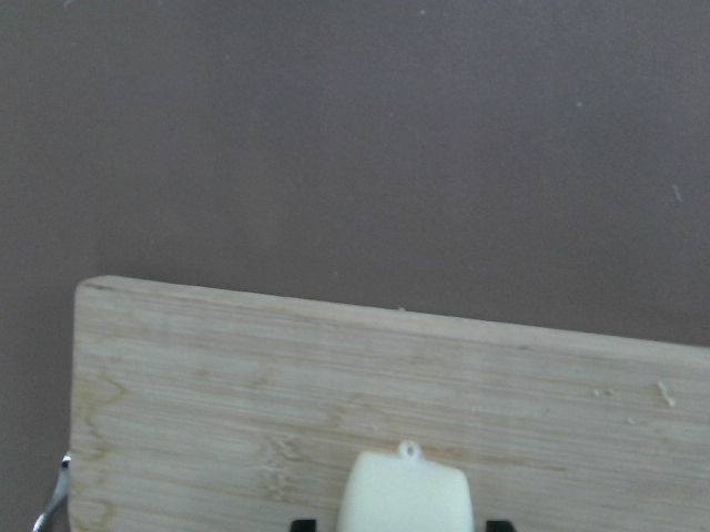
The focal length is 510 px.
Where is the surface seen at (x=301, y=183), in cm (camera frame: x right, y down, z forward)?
(-1.9, -2.7, 17.3)

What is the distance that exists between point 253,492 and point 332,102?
12.8 centimetres

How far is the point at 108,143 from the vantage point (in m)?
0.179

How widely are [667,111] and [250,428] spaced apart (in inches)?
6.38

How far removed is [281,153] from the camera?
0.173 metres

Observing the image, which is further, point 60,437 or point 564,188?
point 60,437

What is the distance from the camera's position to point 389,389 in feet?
0.502

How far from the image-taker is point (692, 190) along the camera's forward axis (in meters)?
0.159

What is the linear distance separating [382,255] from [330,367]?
0.041 metres

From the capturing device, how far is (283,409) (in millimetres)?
157

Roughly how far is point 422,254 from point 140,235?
0.323 ft

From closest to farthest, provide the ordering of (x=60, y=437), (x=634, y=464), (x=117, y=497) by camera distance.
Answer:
(x=634, y=464), (x=117, y=497), (x=60, y=437)

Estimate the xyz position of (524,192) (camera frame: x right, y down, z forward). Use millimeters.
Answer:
(54, -23, 165)

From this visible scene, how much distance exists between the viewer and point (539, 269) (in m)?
0.166

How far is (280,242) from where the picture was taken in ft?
0.573

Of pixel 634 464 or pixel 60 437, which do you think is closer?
pixel 634 464

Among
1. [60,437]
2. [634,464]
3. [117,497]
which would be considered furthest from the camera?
[60,437]

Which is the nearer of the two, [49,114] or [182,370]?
[182,370]

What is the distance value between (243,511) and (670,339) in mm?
145

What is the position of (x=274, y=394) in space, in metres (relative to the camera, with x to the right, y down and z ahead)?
(-0.025, 0.040, 0.157)

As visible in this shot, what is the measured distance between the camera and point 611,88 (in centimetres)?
16.0

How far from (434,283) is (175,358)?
86 millimetres

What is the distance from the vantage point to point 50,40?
0.586ft
